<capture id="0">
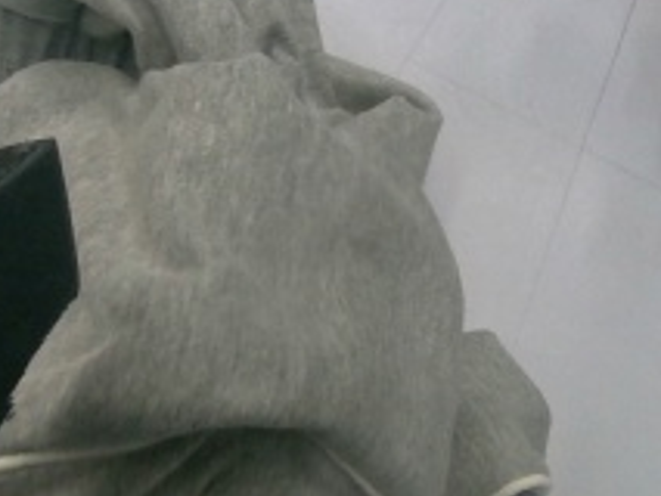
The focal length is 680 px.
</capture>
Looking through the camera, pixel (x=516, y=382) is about 198 mm away.
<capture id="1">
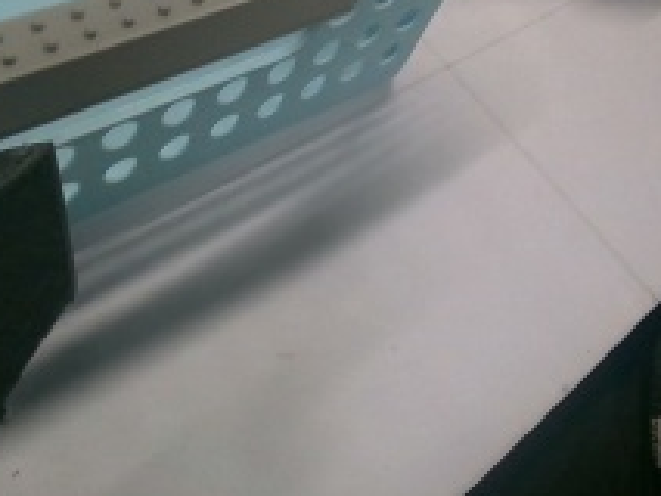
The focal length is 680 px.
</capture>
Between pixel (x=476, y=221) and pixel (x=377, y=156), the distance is 37 mm.
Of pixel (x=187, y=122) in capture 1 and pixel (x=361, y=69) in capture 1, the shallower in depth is pixel (x=187, y=122) in capture 1.
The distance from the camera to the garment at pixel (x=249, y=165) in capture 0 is 144 mm.
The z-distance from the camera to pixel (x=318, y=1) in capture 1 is 130 mm.
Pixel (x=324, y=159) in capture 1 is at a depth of 207 mm.
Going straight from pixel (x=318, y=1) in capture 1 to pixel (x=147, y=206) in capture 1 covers 83 mm.
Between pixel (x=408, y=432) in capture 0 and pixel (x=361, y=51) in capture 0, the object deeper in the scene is pixel (x=361, y=51) in capture 0.
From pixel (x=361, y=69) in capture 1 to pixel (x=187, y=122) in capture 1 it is 61 mm.
